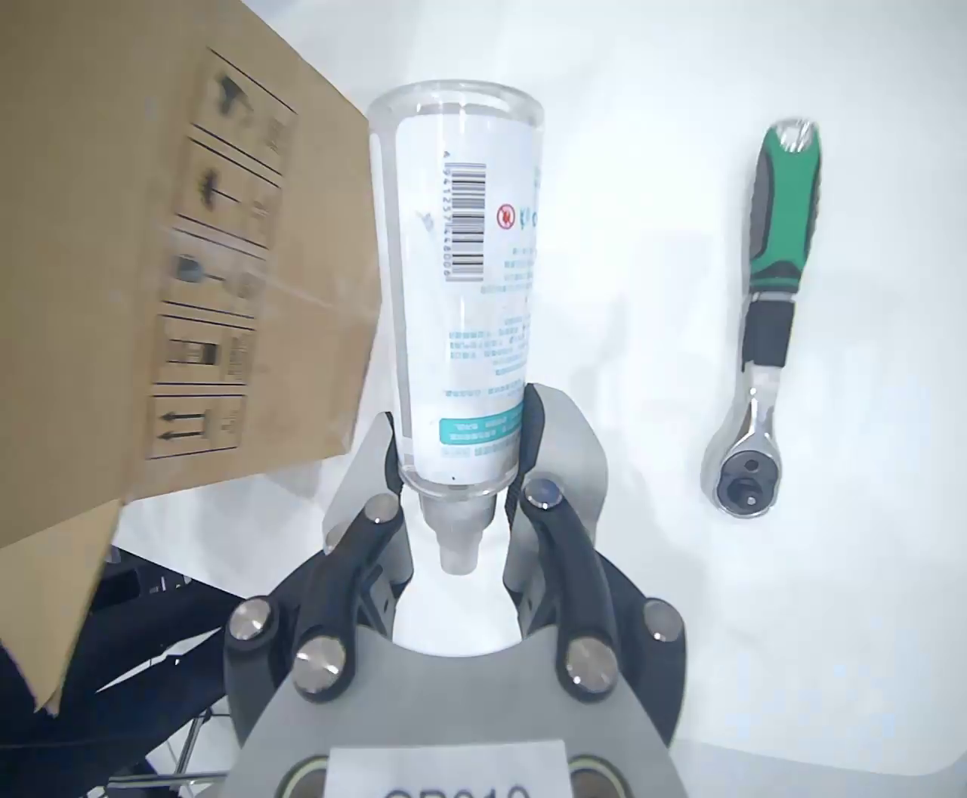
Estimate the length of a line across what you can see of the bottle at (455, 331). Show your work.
True size ≈ 13.2 cm
Edge pixels: (455, 81), (455, 573)
Size in the image = 573 - 81 = 492 px
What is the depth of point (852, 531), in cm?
17.9
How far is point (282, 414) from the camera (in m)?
0.235
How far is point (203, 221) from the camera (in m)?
0.157
